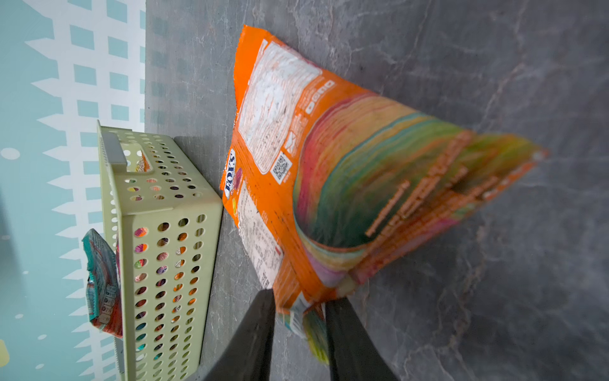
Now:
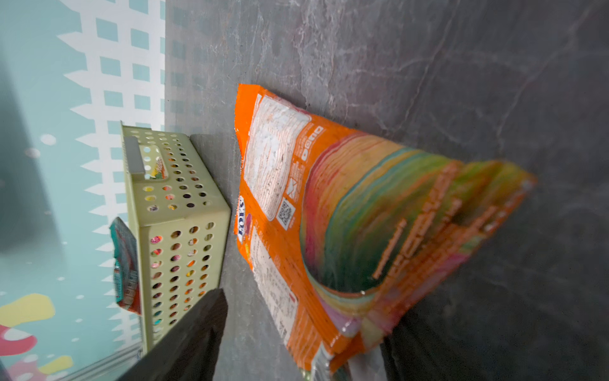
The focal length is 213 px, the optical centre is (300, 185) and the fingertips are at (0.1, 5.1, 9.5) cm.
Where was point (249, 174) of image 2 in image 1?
[246, 126]
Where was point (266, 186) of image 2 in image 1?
[264, 139]
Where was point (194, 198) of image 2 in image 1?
[182, 190]
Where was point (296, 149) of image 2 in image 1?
[301, 101]
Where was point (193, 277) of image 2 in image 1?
[182, 280]
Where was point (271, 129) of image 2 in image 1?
[276, 78]
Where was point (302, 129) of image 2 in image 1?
[310, 81]
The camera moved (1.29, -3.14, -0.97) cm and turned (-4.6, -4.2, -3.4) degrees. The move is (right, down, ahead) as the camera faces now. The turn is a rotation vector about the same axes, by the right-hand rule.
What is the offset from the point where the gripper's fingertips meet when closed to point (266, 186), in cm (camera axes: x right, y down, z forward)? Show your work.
In image 1: (264, 139)
Lens distortion: small
With the camera's turn undone = (264, 139) rotated by (4.6, 4.2, 3.4) degrees = (283, 120)
Shift in y = 120 − 186 = -66 px
Pixels from centre = 120 − 185 = -65 px
Depth = (focal length × move down − pixels from centre × move ahead) / shift = (213 × (-3.14) − (-65) × (-0.97)) / (-66) = (-668.82 − 63.05) / (-66) = -731.87 / (-66) = 11.1 cm
Right of the camera = (x − centre x) × depth / focal length = (266 − 300) × 11.1 / 213 = -1.8 cm
Down from the camera = (y − centre y) × depth / focal length = (186 − 185) × 11.1 / 213 = 0.1 cm
Offset = (right, down, depth) − fingertips = (-1.8, 0.1, 11.1) − (0.1, 5.1, 9.5) = (-1.9, -5.0, 1.6) cm
Would the fingertips close on that exact spot? no
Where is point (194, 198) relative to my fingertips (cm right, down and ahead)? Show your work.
In image 1: (182, 190)
Lens distortion: small
With the camera's turn undone = (182, 190) rotated by (4.6, 4.2, 3.4) degrees = (202, 167)
Shift in y = 167 − 198 = -31 px
Pixels from centre = 167 − 185 = -18 px
Depth = (focal length × move down − pixels from centre × move ahead) / shift = (213 × (-3.14) − (-18) × (-0.97)) / (-31) = (-668.82 − 17.46) / (-31) = -686.28 / (-31) = 22.1 cm
Right of the camera = (x − centre x) × depth / focal length = (194 − 300) × 22.1 / 213 = -11.0 cm
Down from the camera = (y − centre y) × depth / focal length = (198 − 185) × 22.1 / 213 = 1.3 cm
Offset = (right, down, depth) − fingertips = (-11.0, 1.3, 22.1) − (0.1, 5.1, 9.5) = (-11.1, -3.8, 12.6) cm
Would the fingertips close on that exact spot? no
